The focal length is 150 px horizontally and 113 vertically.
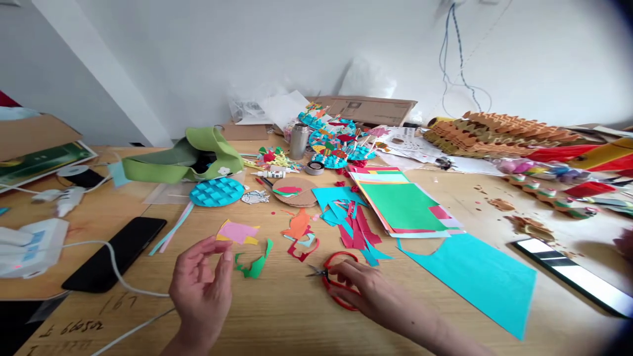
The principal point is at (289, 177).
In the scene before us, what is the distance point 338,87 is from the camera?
894 mm

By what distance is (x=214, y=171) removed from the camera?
424 millimetres

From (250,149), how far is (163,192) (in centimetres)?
38.4

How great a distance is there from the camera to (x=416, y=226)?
1.334 ft

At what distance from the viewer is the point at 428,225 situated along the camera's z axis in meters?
0.411

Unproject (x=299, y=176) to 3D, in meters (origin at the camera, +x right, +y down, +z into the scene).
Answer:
(0.036, -0.005, 0.546)

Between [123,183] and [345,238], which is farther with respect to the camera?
[123,183]

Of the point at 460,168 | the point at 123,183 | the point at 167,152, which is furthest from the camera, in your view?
the point at 460,168

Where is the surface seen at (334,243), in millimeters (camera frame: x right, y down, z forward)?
(105, 205, 360)

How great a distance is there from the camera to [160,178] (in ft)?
1.160

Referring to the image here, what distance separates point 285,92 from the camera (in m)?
0.853

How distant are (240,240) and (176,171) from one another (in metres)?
0.262

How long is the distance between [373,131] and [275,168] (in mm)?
418

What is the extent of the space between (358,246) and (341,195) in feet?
0.628

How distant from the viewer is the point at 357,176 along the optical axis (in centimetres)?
54.9

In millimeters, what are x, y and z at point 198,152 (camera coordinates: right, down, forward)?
(-279, -102, 476)

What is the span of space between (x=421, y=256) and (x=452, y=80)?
3.636ft

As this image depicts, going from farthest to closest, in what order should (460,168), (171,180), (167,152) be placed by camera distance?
(460,168) → (167,152) → (171,180)

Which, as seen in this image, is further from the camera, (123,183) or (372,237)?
(123,183)

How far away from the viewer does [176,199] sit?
449 mm

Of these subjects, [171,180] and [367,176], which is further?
[367,176]

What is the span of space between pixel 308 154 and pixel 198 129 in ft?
1.459

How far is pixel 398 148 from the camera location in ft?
2.548
